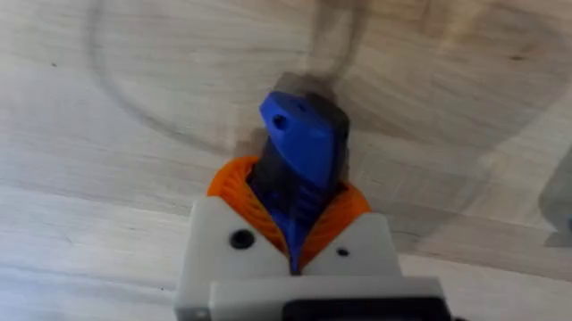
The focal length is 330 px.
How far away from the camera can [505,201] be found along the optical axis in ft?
0.71

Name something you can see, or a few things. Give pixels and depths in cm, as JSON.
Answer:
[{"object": "screwdriver", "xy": [304, 134], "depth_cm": 16.1}]

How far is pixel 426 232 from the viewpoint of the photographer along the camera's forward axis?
0.762 ft

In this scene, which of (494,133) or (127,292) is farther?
(127,292)

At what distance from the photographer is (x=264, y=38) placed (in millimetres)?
161

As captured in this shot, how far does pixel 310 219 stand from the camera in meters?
0.17

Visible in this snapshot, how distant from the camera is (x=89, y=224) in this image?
234mm

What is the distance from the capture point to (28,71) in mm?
172

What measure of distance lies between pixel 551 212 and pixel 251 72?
219 millimetres

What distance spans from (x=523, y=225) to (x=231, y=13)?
234 mm

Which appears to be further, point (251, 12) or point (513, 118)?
point (513, 118)

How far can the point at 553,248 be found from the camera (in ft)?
0.78

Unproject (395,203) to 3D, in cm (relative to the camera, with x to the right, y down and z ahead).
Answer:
(7.1, 3.2, 21.8)

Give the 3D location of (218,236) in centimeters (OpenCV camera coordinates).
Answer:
(-3.1, 3.6, 14.3)

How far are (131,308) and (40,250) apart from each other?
0.298ft

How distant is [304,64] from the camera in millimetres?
167

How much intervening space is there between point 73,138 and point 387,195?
0.20m

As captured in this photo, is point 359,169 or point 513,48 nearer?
point 513,48
